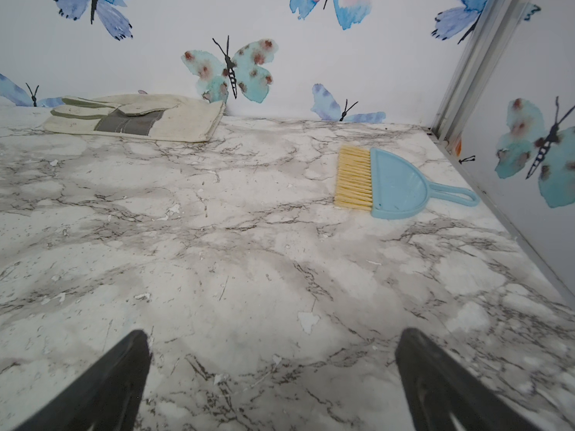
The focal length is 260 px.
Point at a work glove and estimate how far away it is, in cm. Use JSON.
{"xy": [135, 118], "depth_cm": 40.0}
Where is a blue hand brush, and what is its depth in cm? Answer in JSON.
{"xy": [392, 186], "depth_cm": 30.7}
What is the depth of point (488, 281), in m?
0.225
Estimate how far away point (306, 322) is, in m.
0.193
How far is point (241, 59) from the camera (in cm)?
41.8
